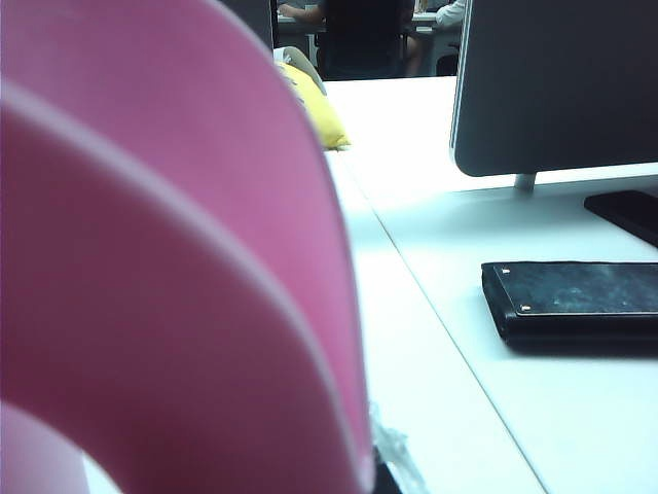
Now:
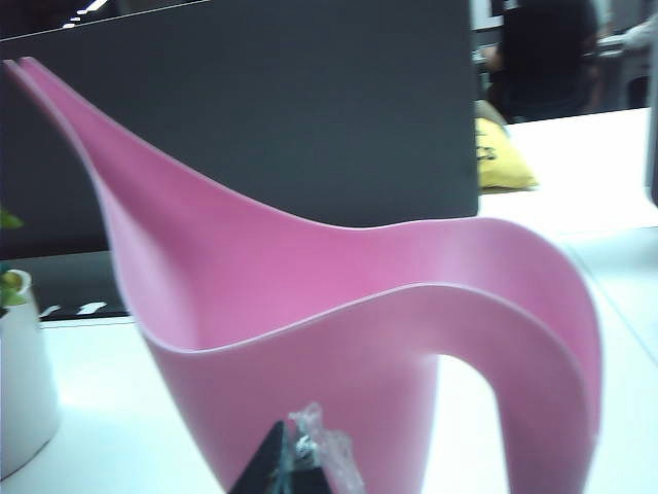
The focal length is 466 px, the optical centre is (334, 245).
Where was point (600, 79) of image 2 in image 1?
[418, 55]
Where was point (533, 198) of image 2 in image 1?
[344, 158]
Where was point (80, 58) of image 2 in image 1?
out of view
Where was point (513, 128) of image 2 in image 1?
[330, 85]
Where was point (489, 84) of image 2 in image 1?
[317, 49]
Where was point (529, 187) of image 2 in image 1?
[341, 147]
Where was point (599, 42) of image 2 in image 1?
[415, 17]
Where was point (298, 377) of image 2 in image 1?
out of view
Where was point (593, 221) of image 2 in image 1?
[401, 184]
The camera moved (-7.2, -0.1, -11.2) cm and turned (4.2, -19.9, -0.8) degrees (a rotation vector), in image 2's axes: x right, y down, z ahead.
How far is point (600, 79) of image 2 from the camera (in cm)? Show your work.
In image 1: (418, 55)
Lens distortion: small
With the camera's turn undone = (418, 55) rotated by (-4.2, 19.9, 0.8) degrees = (602, 74)
Disparity in y = 74 − 79 = -5 px, too small to triangulate
Estimated depth ≈ 299.6 cm
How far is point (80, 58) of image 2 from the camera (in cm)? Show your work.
In image 1: out of view, so can't triangulate
Estimated depth ≈ 62.6 cm
